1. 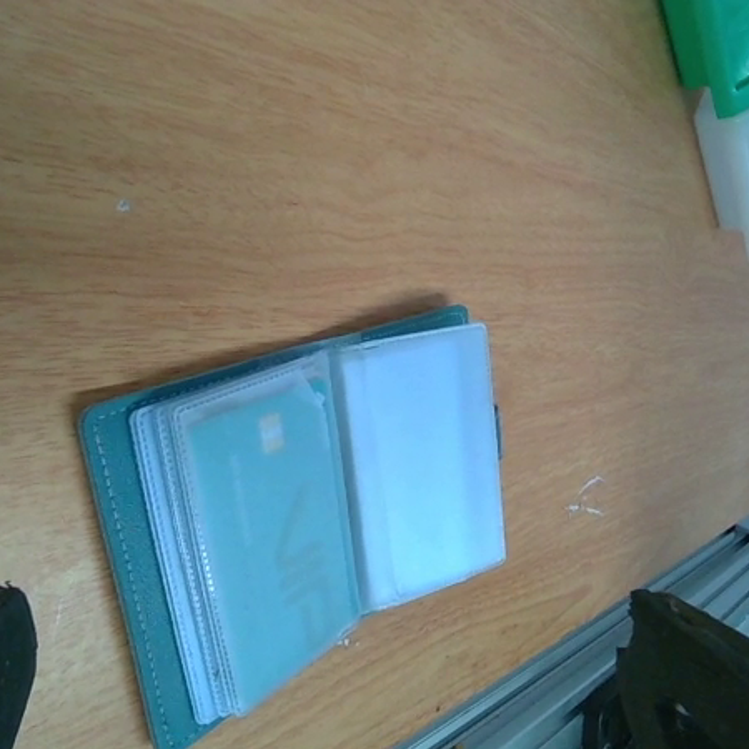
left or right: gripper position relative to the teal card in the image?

right

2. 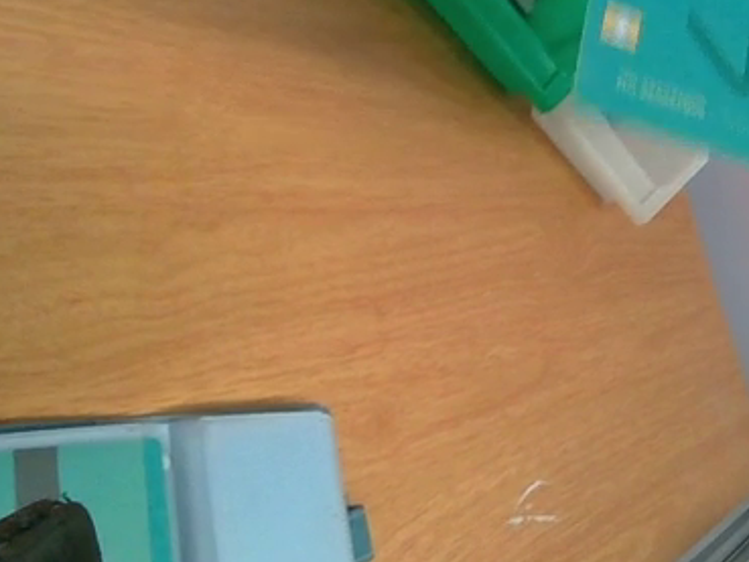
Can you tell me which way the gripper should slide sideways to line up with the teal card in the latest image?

right

